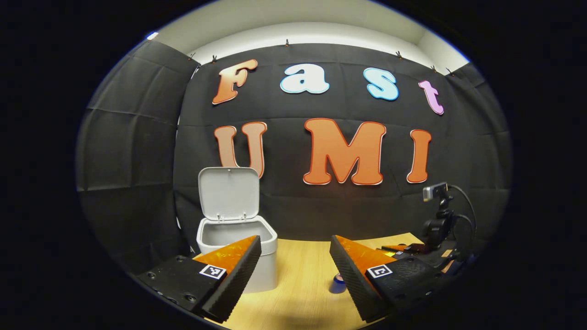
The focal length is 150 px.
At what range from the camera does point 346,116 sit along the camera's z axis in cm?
62.0

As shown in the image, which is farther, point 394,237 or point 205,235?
point 394,237

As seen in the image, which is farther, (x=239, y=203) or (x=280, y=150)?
(x=280, y=150)

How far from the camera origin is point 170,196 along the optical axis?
2.180 feet

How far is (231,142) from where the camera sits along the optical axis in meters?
0.731

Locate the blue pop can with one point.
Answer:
(338, 284)

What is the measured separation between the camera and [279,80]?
0.675m

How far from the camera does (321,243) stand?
29.15 inches

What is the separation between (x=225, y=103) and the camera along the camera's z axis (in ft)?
2.397

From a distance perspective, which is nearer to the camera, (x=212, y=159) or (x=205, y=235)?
(x=205, y=235)

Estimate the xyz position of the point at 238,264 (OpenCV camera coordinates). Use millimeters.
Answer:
(-41, 82, 82)

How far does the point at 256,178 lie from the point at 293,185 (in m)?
0.235

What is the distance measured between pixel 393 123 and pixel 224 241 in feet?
3.247

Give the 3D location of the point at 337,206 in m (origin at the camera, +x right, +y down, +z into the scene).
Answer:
(0.222, 0.218, 0.683)

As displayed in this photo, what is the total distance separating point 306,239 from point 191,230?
770 mm

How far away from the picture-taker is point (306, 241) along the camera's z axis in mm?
769

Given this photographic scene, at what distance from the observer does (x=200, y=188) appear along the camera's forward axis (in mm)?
419

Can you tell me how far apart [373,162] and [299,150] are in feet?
1.176

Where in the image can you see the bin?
(257, 270)
